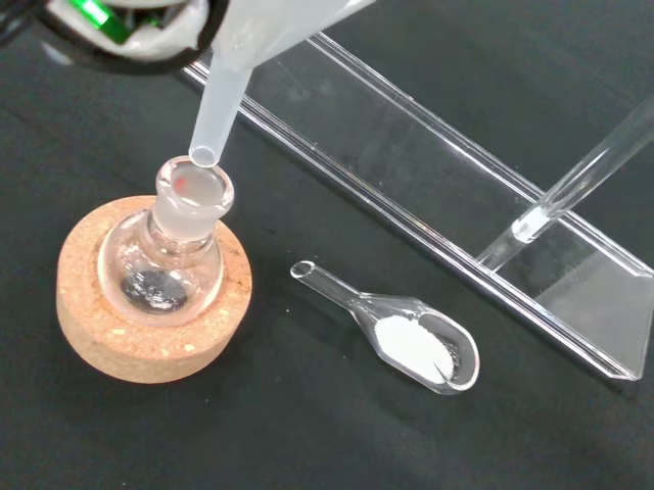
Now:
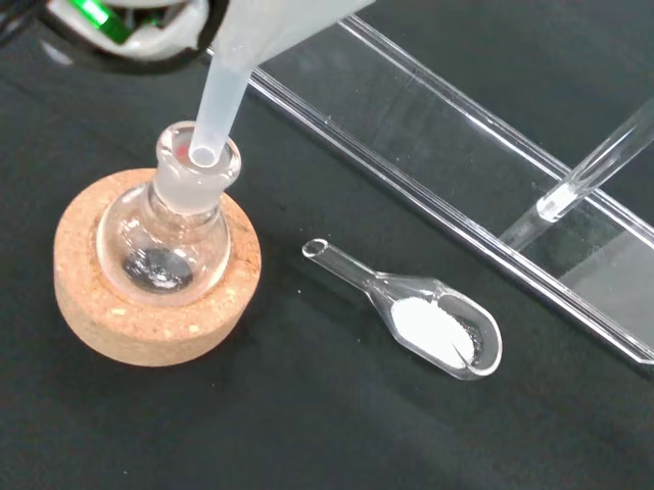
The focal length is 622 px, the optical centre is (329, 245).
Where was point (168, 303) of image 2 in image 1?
[164, 323]
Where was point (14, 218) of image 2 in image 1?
[17, 243]
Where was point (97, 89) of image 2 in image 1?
[95, 118]
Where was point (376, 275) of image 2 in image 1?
[360, 295]
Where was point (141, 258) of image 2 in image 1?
[139, 281]
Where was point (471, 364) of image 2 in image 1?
[450, 380]
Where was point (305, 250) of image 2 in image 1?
[293, 271]
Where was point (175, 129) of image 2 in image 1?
[173, 163]
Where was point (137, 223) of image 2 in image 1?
[136, 248]
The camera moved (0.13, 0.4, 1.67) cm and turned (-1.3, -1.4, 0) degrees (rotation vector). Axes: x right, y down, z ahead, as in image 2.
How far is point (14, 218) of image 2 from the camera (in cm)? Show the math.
Same point in image 1: (17, 243)
Lens distortion: small
With the camera's turn undone = (17, 243) rotated by (1.3, 1.4, 0) degrees = (36, 229)
Parallax in x = 36 − 14 = 22 px
Pixels from centre = 36 − 329 = -293 px
Depth = (focal length × move right − pixels from centre × move ahead) ÷ parallax = (622 × 0.13 − (-293) × 1.67) ÷ 22 = (80.86 − (-489.31)) ÷ 22 = 570.17 ÷ 22 = 25.9 cm
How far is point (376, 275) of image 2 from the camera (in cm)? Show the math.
Same point in image 1: (360, 295)
Lens distortion: small
With the camera's turn undone = (360, 295) rotated by (1.3, 1.4, 0) degrees = (375, 281)
Parallax in y = 281 − 275 = 6 px, too small to triangulate
Estimated depth ≈ 29.7 cm
